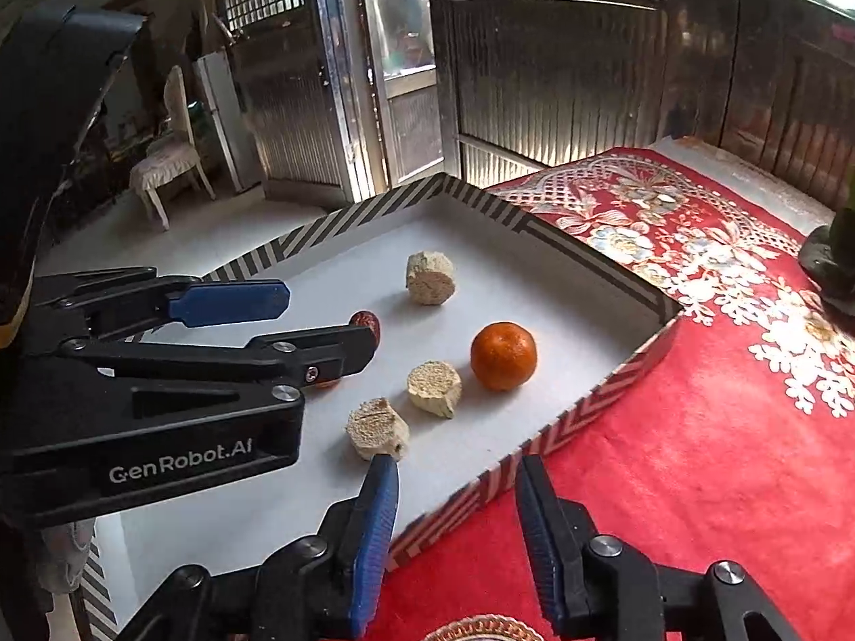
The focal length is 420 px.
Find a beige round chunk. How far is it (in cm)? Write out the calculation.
Location: (432, 387)
Edges: (407, 377), (461, 395)
Size in pixels = sqrt((461 - 407)^2 + (395 - 377)^2) = 57 px
True size: about 2.8 cm
Distance = focal length * true size / size in pixels = 420 * 2.8 / 57 = 20.6 cm
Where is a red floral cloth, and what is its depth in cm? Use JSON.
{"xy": [768, 448], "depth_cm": 17.4}
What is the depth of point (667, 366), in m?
0.217
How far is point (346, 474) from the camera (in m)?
0.188
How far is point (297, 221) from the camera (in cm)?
195.7
